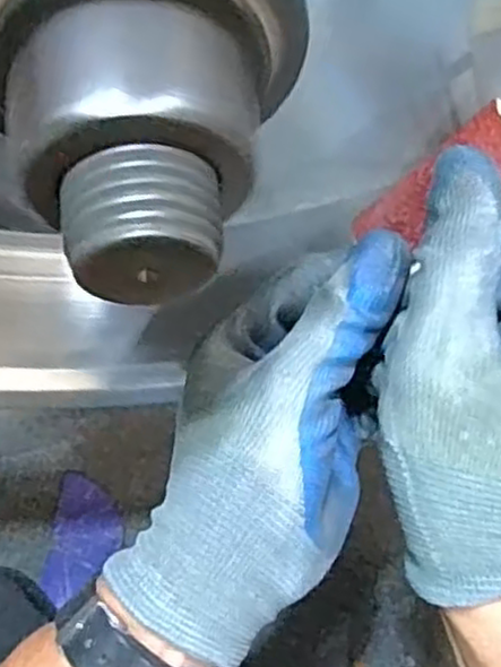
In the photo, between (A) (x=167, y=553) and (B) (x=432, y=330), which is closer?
(B) (x=432, y=330)

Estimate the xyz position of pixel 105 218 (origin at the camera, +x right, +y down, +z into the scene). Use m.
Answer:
(-0.031, -0.025, 0.173)

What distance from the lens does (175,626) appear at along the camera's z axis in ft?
0.890

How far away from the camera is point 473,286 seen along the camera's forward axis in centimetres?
24.8

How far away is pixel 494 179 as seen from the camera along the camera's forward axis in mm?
256

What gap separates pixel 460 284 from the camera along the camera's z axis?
0.811 ft

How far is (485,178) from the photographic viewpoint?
25.4cm

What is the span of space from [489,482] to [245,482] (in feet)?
0.259

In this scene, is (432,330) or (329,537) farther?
(329,537)

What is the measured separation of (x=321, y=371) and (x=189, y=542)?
7.5cm

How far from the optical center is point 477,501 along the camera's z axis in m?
0.251

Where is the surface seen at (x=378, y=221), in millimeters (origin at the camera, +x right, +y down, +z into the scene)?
(47, -41, 293)

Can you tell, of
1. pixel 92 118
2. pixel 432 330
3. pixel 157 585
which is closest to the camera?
pixel 92 118

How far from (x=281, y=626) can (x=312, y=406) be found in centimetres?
57.8

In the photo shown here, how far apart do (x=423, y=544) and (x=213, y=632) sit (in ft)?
0.263

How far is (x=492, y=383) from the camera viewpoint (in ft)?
0.787

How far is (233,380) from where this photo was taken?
282 millimetres

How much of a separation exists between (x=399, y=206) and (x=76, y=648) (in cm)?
19.4

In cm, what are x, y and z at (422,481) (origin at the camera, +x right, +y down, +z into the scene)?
(5.7, 4.9, 25.8)

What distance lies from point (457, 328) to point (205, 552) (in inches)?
4.45

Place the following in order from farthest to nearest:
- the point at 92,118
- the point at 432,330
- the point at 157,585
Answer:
the point at 157,585 > the point at 432,330 > the point at 92,118

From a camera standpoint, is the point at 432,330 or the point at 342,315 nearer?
the point at 432,330

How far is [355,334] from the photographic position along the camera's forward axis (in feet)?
0.911
